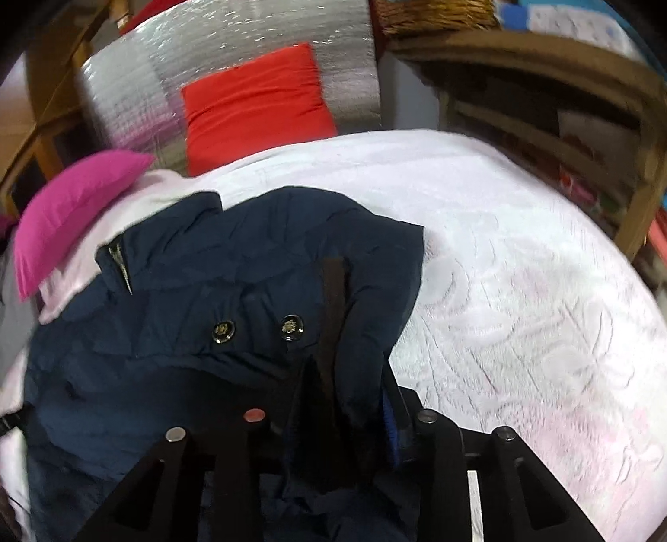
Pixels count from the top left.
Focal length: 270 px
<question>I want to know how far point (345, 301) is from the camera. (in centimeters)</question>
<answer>The z-distance from the camera to point (345, 301) is 13.7 cm.</answer>
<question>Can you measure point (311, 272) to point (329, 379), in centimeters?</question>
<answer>The Euclidean distance from point (311, 272) to point (329, 379) measures 6.5 cm.</answer>
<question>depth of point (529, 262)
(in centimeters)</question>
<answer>Measured from the camera, point (529, 262) is 20.2 cm away.</answer>
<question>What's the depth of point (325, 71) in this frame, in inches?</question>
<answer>Point (325, 71) is at a depth of 26.3 in.</answer>
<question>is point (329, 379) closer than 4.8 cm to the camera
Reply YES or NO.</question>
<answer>NO</answer>
